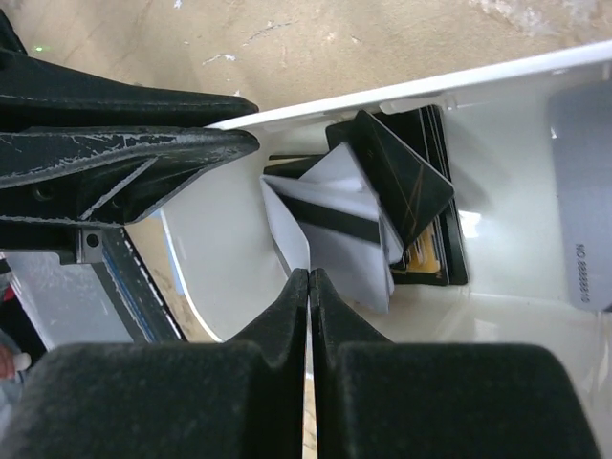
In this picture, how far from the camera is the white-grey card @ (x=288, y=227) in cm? Its depth is about 19.7 centimeters.
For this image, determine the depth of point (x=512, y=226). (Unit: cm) It's roughly 16.1 centimeters from the lens.
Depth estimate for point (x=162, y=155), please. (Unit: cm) 13.3 centimeters.
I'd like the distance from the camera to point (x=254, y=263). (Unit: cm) I'd say 21.7 centimeters.
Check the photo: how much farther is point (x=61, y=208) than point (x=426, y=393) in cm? I'd say 11.5 centimeters.
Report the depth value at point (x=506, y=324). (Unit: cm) Somewhere near 17.7 centimeters.
